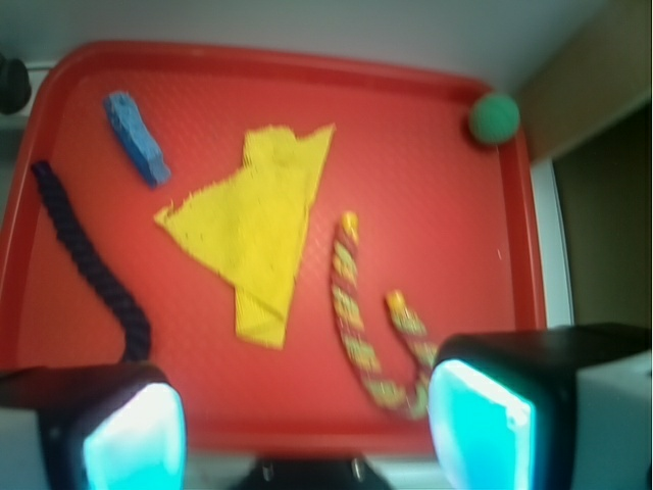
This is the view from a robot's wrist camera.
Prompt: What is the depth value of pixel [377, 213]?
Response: 27 centimetres.

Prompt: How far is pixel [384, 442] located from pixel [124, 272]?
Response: 22 centimetres.

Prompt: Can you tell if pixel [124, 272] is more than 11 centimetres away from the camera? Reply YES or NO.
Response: YES.

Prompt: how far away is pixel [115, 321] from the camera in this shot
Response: 23 centimetres.

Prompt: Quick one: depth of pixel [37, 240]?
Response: 23 centimetres.

